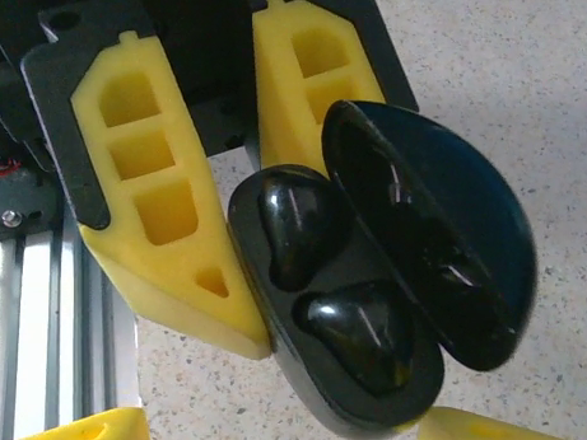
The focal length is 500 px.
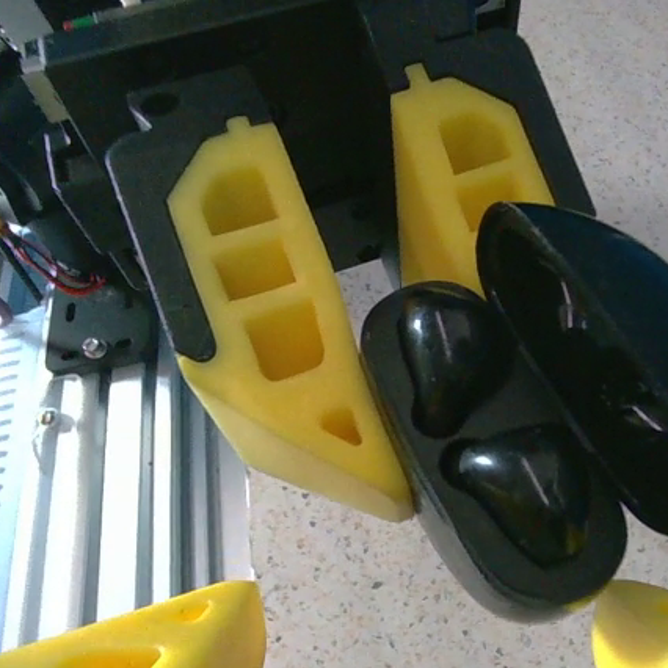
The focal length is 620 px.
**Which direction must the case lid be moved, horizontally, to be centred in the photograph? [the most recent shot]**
Left

